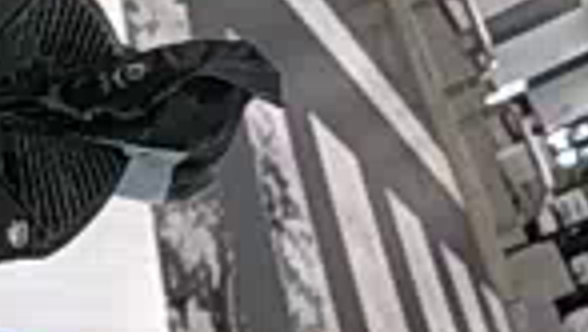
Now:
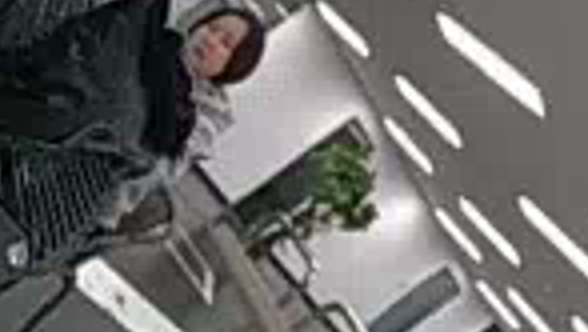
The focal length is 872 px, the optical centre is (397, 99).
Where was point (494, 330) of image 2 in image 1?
out of view
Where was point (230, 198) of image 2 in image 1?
out of view
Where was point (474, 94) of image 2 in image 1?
out of view
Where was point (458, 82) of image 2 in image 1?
out of view
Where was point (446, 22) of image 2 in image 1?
out of view
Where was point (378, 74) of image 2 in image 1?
out of view
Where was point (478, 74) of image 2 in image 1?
out of view
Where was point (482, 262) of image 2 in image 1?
out of view
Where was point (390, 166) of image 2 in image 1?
out of view
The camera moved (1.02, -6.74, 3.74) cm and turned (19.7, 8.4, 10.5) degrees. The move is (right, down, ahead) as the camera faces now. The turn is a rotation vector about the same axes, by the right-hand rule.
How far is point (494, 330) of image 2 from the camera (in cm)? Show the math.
In image 1: out of view, so can't triangulate
Estimated depth ≈ 1109.3 cm
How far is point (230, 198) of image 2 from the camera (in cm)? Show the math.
In image 1: out of view, so can't triangulate
Estimated depth ≈ 925.9 cm
